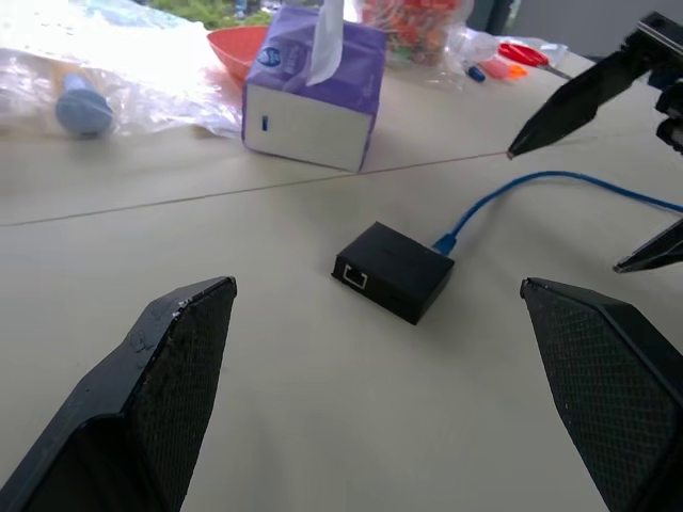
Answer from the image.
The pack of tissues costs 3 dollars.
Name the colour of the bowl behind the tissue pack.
The bowl is orange-red.
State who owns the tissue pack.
Can't tell from the photo.
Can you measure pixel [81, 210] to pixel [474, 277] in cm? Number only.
24
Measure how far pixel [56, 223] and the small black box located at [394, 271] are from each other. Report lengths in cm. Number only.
19
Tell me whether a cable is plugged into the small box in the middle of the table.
Yes, one is plugged in.
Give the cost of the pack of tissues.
3 dollars
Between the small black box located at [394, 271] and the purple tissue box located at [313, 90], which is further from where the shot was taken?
purple tissue box
